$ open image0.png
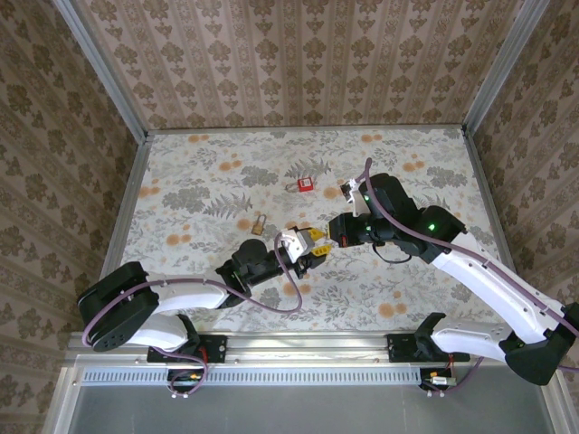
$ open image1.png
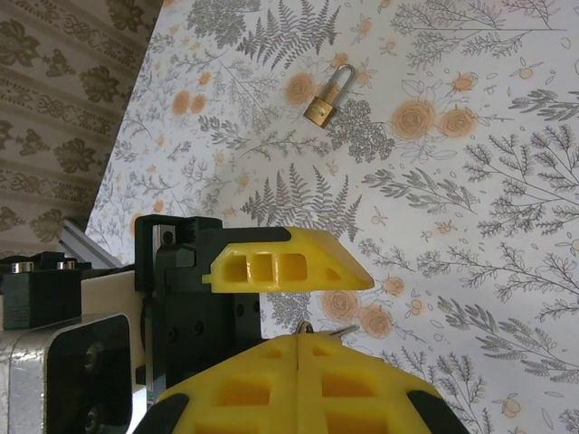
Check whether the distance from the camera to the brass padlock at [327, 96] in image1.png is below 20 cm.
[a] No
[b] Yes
[a]
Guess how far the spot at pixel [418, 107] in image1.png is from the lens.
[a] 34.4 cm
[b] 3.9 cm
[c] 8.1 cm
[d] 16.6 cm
[a]
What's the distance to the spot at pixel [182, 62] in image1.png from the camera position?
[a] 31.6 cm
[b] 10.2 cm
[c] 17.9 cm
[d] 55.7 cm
[d]
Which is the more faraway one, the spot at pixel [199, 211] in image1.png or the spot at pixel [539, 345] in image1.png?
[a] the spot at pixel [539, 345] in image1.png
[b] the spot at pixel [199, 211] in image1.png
[b]
